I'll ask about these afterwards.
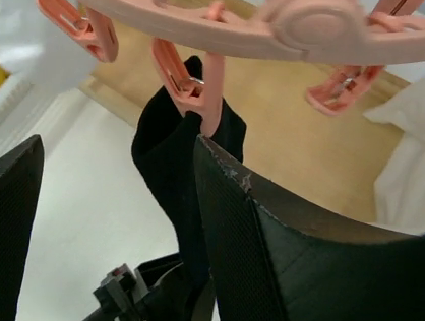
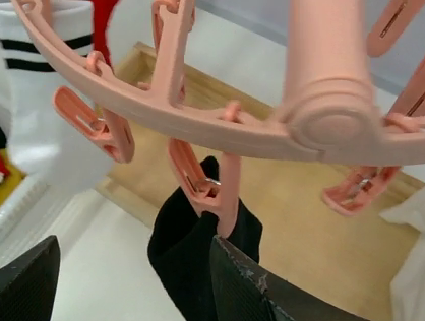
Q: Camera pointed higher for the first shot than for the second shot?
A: No
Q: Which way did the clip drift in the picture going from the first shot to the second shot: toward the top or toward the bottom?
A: Toward the bottom
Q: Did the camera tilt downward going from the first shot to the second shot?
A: No
